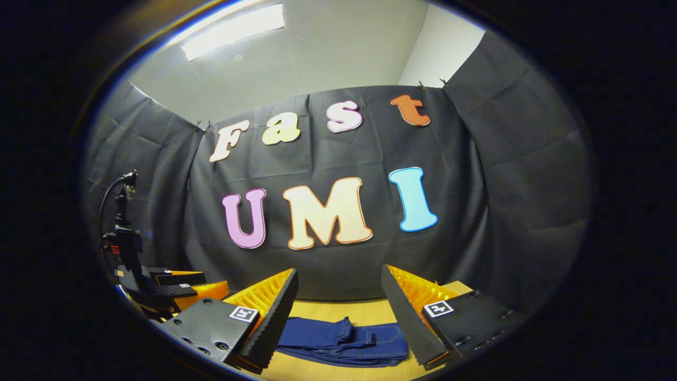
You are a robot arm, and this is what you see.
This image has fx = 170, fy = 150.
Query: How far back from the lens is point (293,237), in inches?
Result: Approx. 28.0 inches.
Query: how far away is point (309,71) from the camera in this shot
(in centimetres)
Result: Approx. 133.5 centimetres.
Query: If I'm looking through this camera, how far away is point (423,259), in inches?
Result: Approx. 24.5 inches.
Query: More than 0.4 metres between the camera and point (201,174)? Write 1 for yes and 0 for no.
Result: 1
